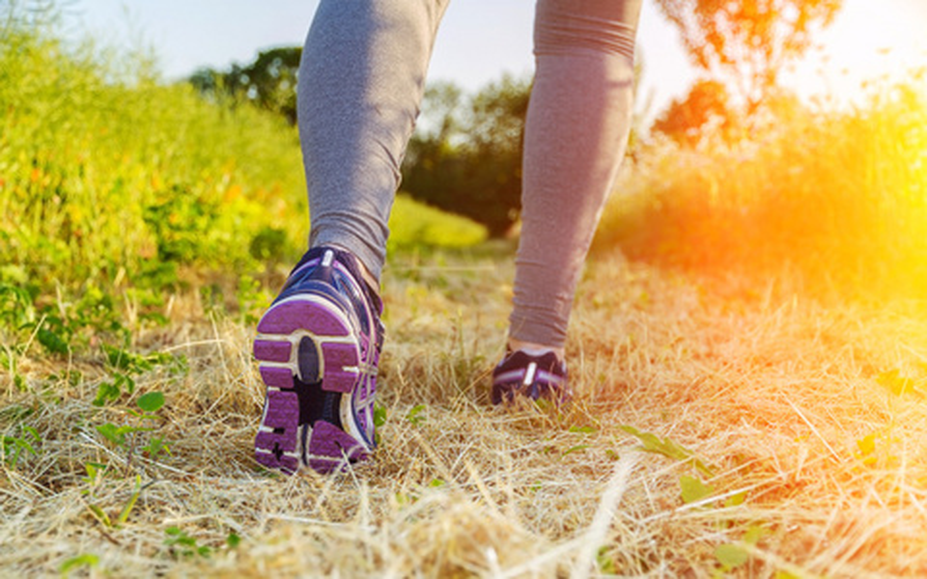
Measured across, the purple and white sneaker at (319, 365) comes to 10 centimetres.
